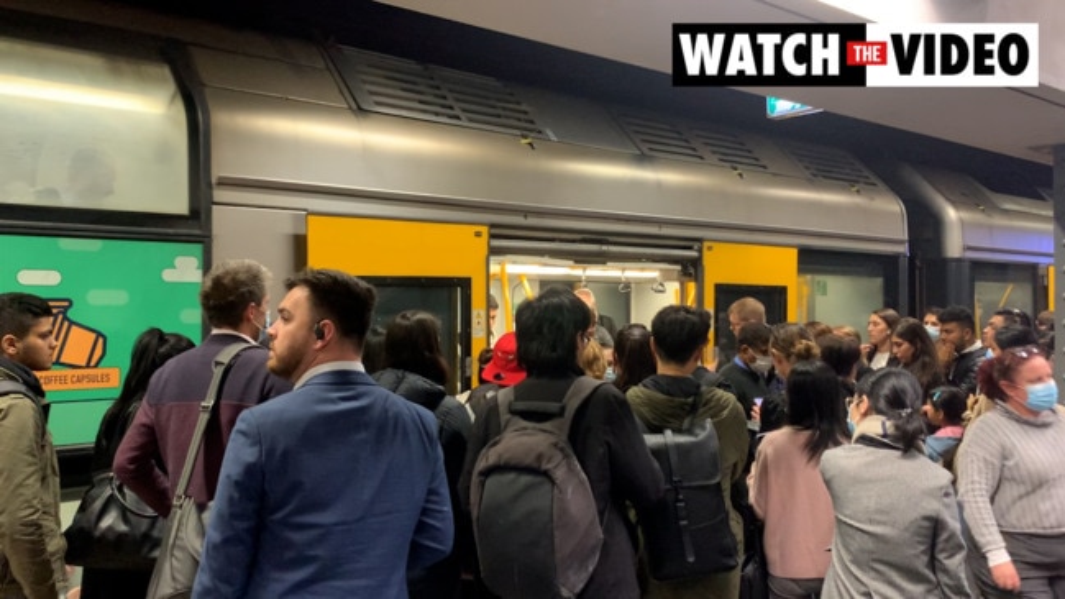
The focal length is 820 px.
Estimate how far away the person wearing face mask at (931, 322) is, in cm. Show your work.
Edge pixels: (937, 307), (934, 342)
Real size ≈ 22.8 cm
Size in the image = sqrt((937 - 934)^2 + (342 - 307)^2) = 35 px
Depth = focal length * real size / size in the image = 820 * 22.8 / 35 = 534.2 cm
